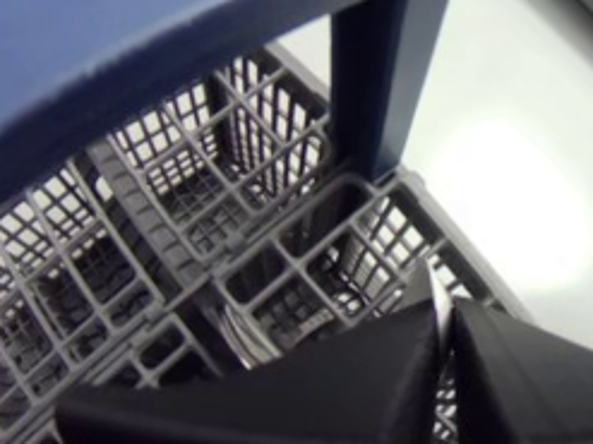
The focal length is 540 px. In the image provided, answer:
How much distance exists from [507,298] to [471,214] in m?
0.142

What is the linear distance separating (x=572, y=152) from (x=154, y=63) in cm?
28.7

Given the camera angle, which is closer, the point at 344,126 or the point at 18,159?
the point at 18,159

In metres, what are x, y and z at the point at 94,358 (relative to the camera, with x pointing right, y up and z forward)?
(-0.049, -0.032, 0.121)

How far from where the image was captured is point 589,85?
29.0 cm

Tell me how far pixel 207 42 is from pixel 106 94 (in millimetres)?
10

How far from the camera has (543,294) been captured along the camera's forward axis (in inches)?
9.82

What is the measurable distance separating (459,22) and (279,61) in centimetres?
19.9

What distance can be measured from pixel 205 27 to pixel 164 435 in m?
0.033

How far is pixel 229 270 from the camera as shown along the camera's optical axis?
0.129m

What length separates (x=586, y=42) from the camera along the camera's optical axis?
0.301 m

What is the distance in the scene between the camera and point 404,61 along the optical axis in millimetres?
81

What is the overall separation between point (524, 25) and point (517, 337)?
28.9 centimetres

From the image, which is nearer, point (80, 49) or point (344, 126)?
point (80, 49)

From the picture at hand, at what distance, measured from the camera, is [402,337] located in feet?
0.271

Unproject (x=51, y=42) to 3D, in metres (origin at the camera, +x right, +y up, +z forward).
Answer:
(-0.019, 0.013, 0.037)

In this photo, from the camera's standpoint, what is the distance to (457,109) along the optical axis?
0.281 m

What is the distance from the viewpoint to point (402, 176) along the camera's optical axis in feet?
0.447

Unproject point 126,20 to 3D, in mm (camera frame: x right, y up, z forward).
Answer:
(-14, 15, 39)

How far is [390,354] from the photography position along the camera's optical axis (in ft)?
0.244
